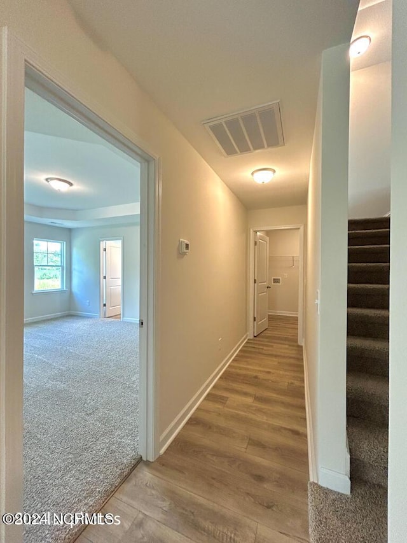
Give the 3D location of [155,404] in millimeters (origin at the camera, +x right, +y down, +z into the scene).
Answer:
(-334, 925, 1527)

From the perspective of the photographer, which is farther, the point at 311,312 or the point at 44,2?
the point at 311,312

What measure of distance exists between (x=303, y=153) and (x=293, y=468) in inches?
104

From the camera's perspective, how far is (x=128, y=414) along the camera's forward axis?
1997mm

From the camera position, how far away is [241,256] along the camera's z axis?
3.93m

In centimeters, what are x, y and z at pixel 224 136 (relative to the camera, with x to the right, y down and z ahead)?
(18, -117, 191)

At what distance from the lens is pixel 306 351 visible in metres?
2.80

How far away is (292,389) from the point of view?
2398 mm

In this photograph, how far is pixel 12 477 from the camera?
0.78m

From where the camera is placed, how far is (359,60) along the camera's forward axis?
6.83ft

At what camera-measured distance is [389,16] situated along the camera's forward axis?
161cm

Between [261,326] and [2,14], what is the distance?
185 inches

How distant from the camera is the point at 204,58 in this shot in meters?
1.23

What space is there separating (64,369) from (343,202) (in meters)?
3.48

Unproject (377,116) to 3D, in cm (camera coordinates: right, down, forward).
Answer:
(232, -207, 293)

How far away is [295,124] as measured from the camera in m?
1.78

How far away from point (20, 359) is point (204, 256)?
1.76 meters

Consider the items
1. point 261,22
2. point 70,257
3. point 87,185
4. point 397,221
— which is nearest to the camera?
point 397,221

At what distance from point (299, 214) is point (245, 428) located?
343cm

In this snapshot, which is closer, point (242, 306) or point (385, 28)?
point (385, 28)

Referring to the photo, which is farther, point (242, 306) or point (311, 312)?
point (242, 306)

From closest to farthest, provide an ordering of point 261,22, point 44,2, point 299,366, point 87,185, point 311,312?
point 44,2
point 261,22
point 311,312
point 299,366
point 87,185

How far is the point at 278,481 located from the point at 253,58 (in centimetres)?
250
